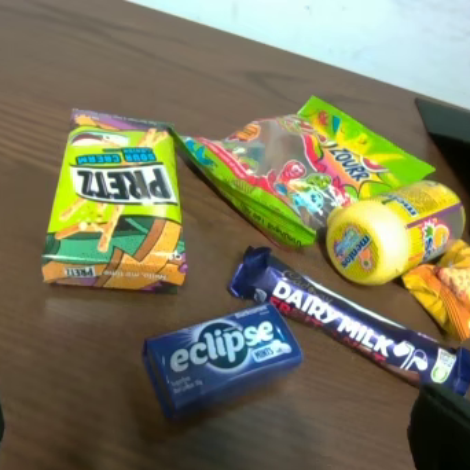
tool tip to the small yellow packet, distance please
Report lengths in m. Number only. 0.243
